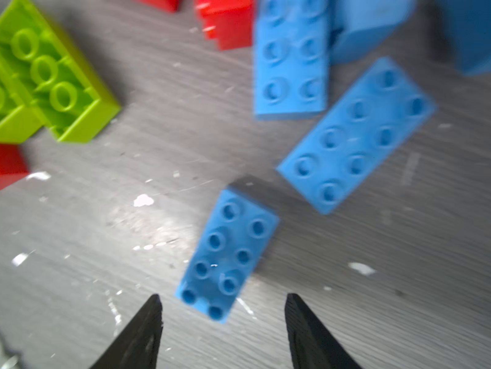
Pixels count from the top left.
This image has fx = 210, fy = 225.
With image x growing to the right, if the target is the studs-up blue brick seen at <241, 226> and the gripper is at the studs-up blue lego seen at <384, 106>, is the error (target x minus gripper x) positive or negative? Negative
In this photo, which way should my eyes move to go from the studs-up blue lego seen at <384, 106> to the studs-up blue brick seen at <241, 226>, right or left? Left
